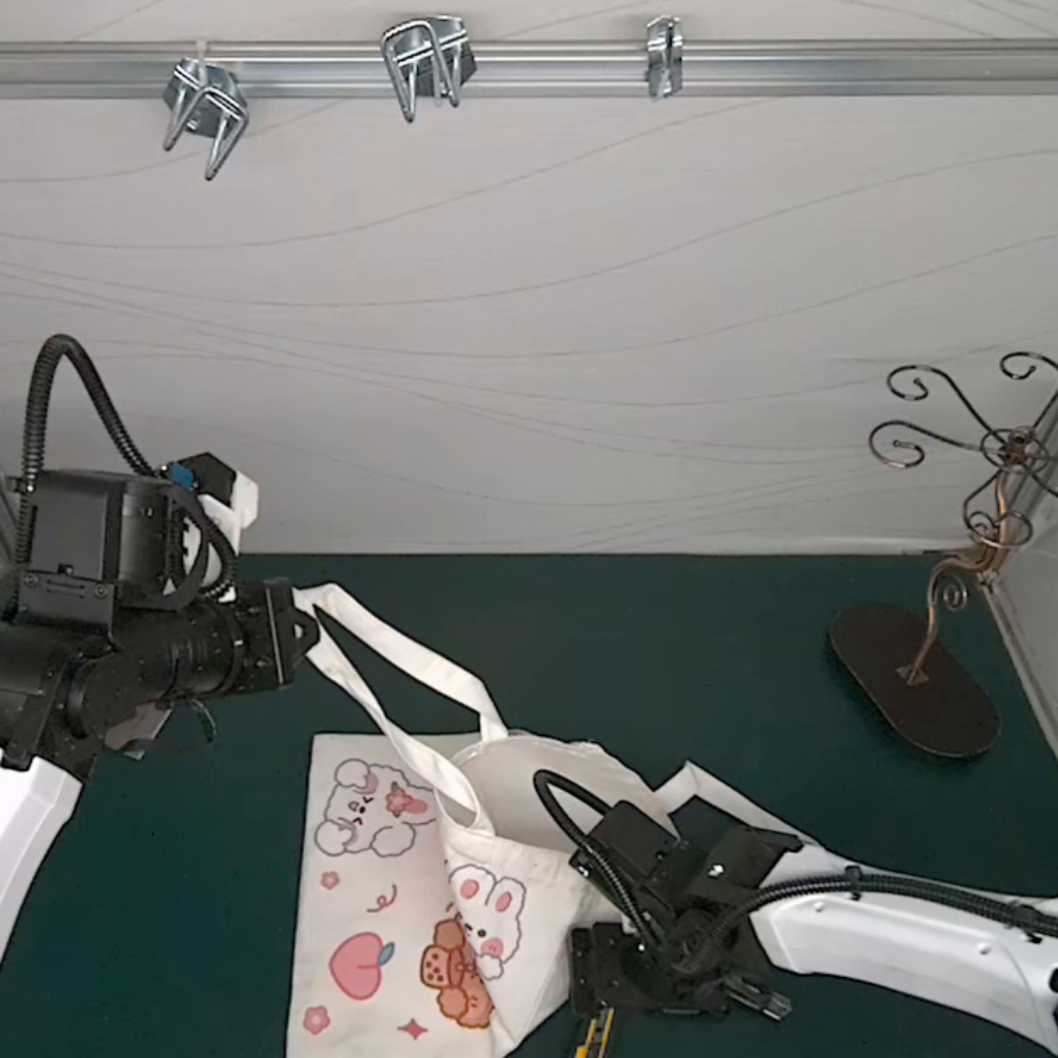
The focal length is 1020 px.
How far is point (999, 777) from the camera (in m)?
1.058
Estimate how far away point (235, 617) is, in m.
0.607
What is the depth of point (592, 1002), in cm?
76.7
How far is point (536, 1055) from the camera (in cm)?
84.9
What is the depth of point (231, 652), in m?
0.599
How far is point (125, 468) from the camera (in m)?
0.597
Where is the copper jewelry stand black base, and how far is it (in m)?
(882, 654), 1.111 m
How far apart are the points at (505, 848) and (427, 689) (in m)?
0.140
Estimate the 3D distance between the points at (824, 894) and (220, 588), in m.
0.387
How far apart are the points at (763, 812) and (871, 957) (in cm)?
47.0
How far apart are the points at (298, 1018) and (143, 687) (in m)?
0.469
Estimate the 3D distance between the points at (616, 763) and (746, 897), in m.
0.335
